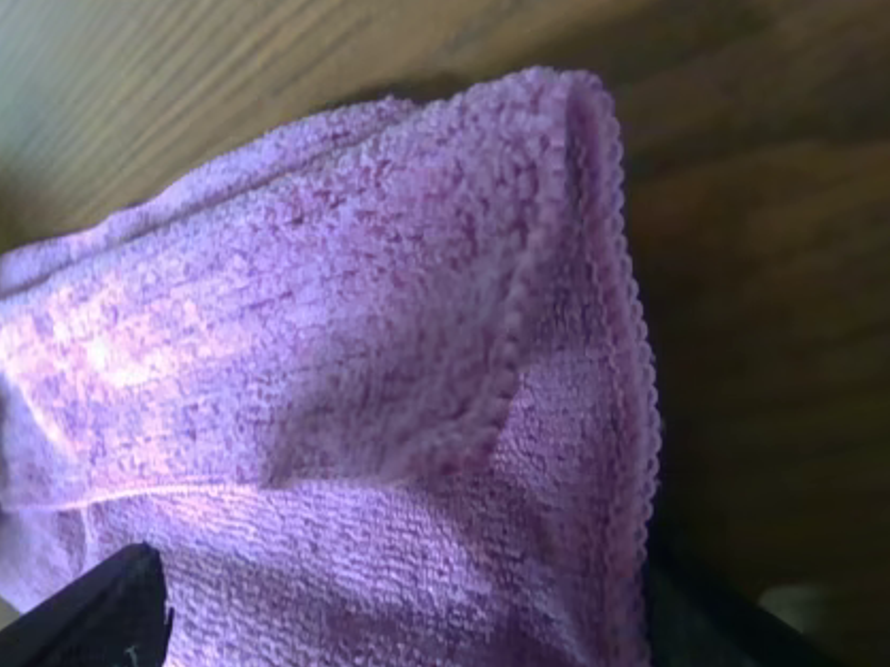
Tell me which way, left or right, the TCP should go for the purple cloth seen at (301, 380).
Left.

Looking down the gripper's axis, how far ahead of the tips is the purple cloth seen at (301, 380)? Roughly is fine.
Approximately 5 cm.

need the TCP aimed at the purple cloth seen at (301, 380), camera frame up or down?
Up.

